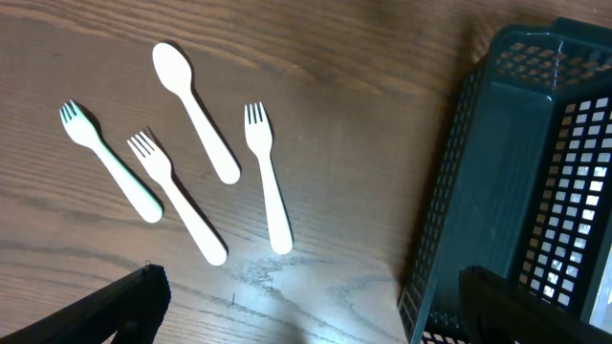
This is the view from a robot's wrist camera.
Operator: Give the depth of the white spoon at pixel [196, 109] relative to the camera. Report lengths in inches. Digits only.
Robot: 12.8
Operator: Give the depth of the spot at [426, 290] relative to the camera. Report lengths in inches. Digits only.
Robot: 9.8
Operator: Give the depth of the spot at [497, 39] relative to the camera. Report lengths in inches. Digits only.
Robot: 9.4
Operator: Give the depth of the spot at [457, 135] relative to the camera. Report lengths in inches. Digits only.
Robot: 11.2
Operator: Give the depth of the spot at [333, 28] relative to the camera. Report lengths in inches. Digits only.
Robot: 12.7
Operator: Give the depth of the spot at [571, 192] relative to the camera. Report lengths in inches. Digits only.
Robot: 10.8
